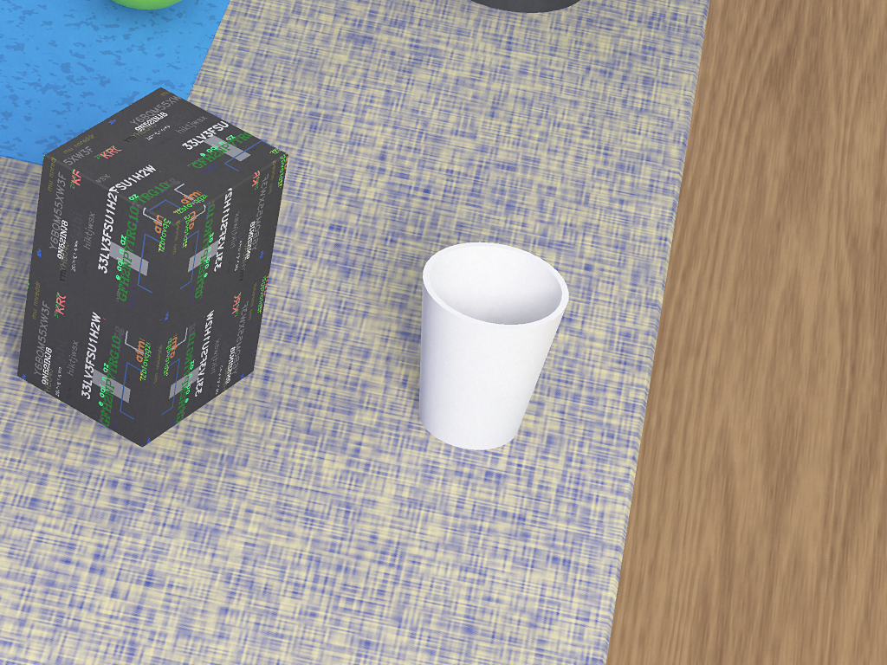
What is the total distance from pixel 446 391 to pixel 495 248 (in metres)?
0.070

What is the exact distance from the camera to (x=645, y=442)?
3.291 meters

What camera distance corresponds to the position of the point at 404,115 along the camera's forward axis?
2057mm

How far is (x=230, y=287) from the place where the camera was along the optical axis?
180.1cm

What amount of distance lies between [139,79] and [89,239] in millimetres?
291

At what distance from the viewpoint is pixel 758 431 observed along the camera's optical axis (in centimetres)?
332.7

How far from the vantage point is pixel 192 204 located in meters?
1.746

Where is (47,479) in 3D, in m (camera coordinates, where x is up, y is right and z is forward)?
(-0.064, -0.172, 1.772)

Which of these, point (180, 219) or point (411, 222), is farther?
point (411, 222)

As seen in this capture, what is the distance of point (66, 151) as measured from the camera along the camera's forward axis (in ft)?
5.787

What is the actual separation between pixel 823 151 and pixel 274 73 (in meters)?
1.679

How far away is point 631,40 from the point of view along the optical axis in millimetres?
2152

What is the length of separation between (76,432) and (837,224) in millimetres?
1871

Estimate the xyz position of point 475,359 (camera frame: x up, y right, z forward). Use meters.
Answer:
(-0.012, 0.014, 1.801)

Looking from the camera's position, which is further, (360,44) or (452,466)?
(360,44)

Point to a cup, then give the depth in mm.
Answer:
(484,340), 1793 mm

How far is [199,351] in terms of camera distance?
1.804 meters
